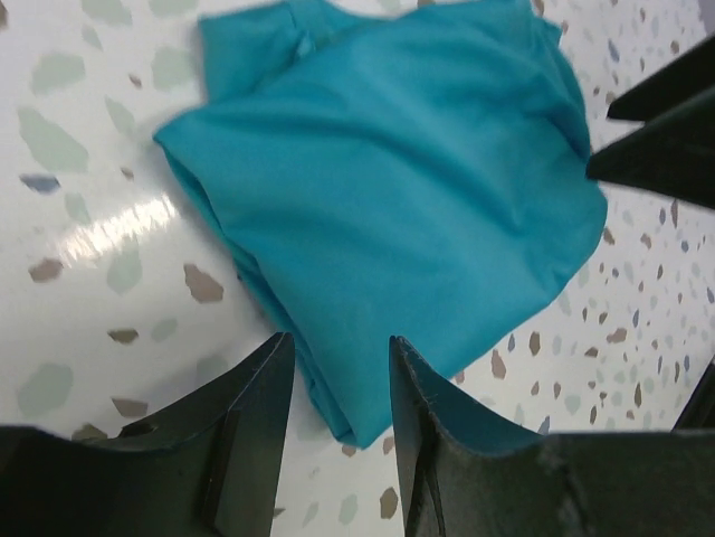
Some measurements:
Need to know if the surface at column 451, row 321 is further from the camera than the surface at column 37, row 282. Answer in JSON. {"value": true}
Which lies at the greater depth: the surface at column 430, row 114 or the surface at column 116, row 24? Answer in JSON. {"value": "surface at column 430, row 114"}
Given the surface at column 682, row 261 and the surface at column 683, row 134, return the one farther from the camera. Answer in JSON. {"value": "surface at column 682, row 261"}
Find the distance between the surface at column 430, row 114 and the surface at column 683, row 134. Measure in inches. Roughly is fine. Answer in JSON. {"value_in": 4}
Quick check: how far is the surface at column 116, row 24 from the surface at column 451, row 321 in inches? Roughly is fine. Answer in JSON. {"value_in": 7}
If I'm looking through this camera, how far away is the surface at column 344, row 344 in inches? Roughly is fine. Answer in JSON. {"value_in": 7}
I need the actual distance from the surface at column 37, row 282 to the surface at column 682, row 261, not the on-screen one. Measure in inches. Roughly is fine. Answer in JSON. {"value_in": 20}
